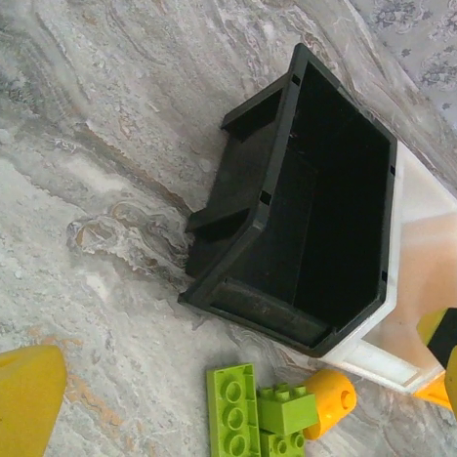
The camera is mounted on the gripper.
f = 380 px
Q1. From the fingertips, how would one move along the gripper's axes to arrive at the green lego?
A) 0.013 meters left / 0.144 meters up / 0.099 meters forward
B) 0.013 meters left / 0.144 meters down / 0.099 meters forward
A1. B) 0.013 meters left / 0.144 meters down / 0.099 meters forward

